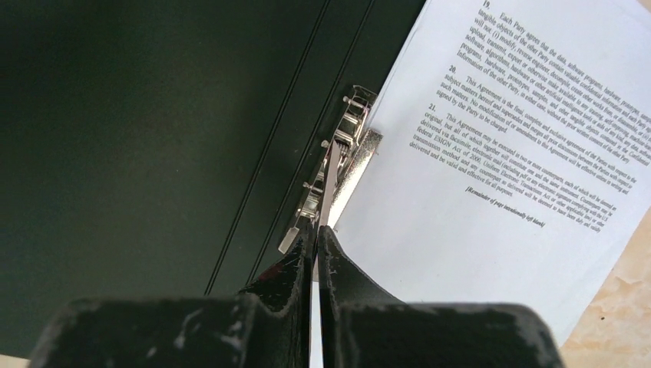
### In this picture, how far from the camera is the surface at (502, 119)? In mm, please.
190

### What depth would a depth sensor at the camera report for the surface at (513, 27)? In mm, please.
175

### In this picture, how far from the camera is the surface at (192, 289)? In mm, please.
186

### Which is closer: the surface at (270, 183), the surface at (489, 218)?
surface at (270, 183)

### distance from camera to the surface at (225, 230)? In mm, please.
179

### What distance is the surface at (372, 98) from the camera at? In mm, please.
172

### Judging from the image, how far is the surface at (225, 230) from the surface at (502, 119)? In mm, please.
169

